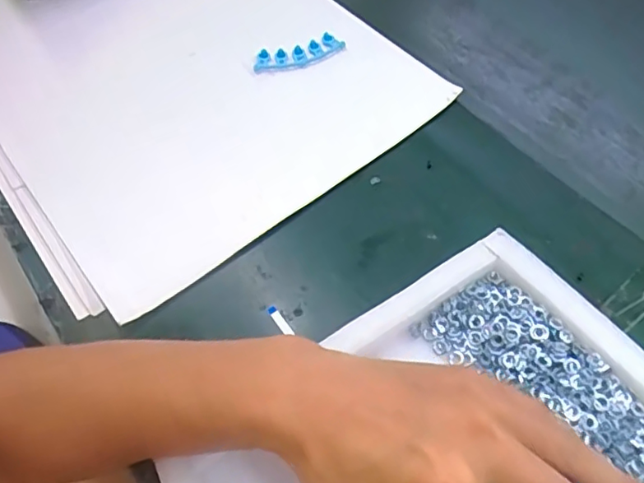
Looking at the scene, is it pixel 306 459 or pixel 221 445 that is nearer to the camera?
pixel 306 459

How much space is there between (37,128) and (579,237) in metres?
0.866

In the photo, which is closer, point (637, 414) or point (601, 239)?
point (637, 414)

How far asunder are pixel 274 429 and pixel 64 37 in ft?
2.286

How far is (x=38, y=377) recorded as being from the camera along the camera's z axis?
0.347 meters

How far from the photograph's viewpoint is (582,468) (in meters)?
0.269

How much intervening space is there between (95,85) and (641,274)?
80.0cm

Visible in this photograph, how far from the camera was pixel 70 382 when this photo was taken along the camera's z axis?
338 mm

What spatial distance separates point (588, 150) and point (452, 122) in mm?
129

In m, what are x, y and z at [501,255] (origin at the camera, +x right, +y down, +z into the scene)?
(0.130, 0.010, 0.406)

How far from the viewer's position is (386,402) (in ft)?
0.884

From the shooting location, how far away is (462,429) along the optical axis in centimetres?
25.3

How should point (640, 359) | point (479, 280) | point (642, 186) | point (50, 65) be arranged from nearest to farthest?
point (640, 359) < point (479, 280) < point (642, 186) < point (50, 65)

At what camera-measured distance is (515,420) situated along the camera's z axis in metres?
0.273

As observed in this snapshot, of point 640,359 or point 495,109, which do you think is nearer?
point 640,359

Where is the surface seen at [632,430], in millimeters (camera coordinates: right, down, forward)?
(191, 116, 344)

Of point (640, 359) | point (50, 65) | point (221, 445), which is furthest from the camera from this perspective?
point (50, 65)

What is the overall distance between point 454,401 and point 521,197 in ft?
0.855

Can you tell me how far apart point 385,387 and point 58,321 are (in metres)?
0.296

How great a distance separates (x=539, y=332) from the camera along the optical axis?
14.91 inches

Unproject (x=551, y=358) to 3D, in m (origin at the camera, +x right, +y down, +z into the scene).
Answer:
(0.152, 0.077, 0.370)

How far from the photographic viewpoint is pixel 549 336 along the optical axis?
37.6 cm

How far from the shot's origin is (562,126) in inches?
20.81
